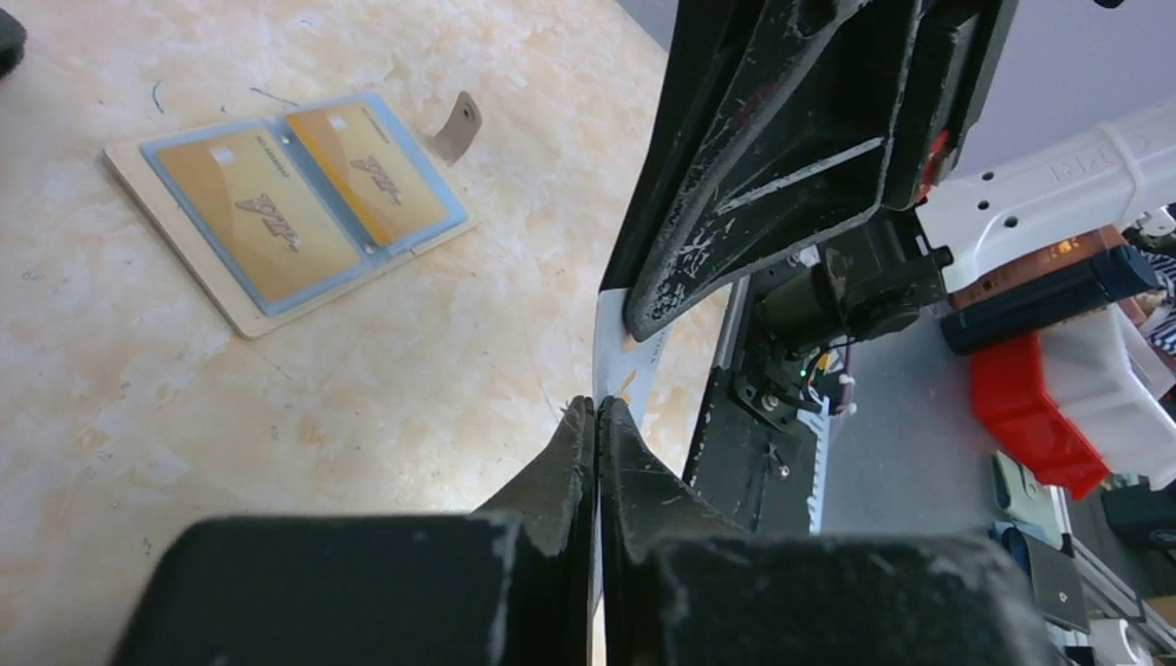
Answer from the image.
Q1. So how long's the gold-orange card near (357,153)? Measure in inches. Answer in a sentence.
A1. From one end to the other, the gold-orange card near (357,153) is roughly 3.4 inches.

